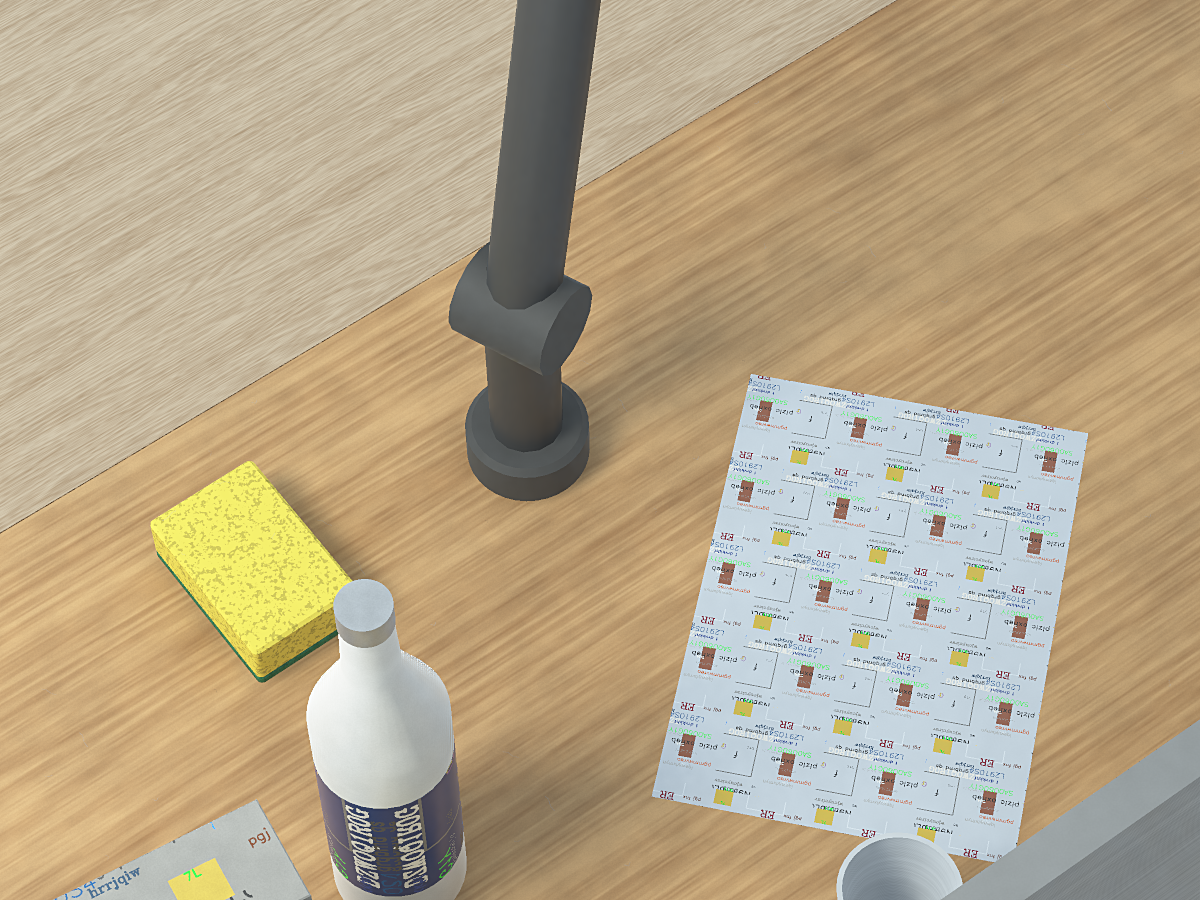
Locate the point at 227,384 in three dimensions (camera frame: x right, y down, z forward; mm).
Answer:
(-322, -57, 3061)

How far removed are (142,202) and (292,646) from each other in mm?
1170

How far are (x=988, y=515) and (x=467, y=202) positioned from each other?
43.97 inches

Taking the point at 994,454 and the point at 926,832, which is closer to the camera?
the point at 926,832

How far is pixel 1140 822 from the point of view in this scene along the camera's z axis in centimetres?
145.0

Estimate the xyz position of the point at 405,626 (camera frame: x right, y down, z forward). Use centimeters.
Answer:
(-11.5, 10.5, 209.8)

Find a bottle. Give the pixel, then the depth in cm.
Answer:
[385, 760], 183.2 cm

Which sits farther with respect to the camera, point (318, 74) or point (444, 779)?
point (318, 74)

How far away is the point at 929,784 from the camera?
2.038 meters

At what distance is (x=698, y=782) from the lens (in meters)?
2.041

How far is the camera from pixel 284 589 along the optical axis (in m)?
2.069

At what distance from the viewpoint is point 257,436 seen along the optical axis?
2170mm

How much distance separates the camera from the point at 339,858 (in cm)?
195.1

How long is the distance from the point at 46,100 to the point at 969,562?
1382mm

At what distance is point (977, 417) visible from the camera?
7.121 feet

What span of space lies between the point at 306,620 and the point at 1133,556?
1.623 ft

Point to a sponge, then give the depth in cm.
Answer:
(252, 569), 207.7 cm

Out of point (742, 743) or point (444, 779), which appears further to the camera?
point (742, 743)

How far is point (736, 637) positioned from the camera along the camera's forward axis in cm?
209.1
